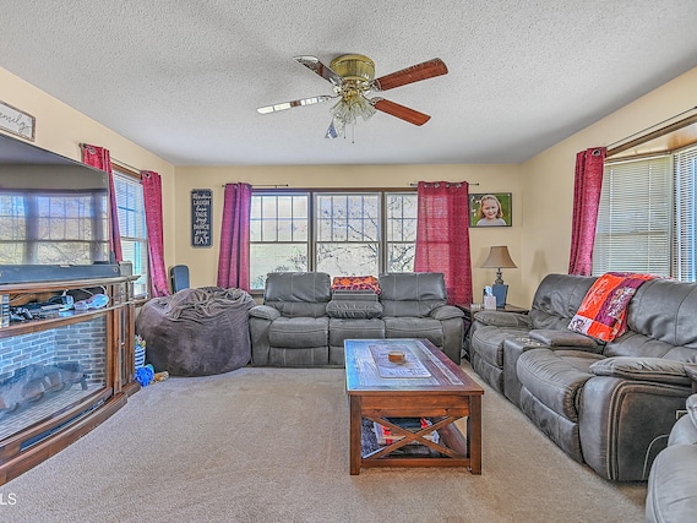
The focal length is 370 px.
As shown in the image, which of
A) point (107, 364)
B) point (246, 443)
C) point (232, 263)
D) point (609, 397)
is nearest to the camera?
point (609, 397)

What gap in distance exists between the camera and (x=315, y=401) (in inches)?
116

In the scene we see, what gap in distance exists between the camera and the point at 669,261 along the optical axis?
301 cm

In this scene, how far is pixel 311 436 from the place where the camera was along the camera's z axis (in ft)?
7.68

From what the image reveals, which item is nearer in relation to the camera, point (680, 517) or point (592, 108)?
point (680, 517)

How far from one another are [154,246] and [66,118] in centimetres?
159

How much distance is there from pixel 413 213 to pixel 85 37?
12.7 ft

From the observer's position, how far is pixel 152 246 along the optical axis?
13.8 ft

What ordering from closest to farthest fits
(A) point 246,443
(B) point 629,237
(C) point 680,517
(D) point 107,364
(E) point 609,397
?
(C) point 680,517 → (E) point 609,397 → (A) point 246,443 → (D) point 107,364 → (B) point 629,237

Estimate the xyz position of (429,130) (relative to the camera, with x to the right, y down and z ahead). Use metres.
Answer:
(0.79, -1.28, 3.61)

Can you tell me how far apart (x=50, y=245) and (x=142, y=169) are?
213 cm

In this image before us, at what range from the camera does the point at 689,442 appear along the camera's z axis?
129 cm

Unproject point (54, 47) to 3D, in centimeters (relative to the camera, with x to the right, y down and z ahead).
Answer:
(-172, -126, 214)

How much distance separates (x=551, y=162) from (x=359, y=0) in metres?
3.34

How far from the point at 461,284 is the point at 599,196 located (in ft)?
6.23

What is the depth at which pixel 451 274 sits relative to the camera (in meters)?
4.86

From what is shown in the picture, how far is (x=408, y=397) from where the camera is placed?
1944 millimetres

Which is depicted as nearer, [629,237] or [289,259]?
[629,237]

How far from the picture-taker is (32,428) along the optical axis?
2.08 m

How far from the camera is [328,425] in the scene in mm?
2496

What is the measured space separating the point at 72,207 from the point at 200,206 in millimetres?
2453

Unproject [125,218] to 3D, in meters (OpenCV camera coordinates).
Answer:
(-2.40, -0.46, 3.94)

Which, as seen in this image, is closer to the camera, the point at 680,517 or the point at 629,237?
the point at 680,517
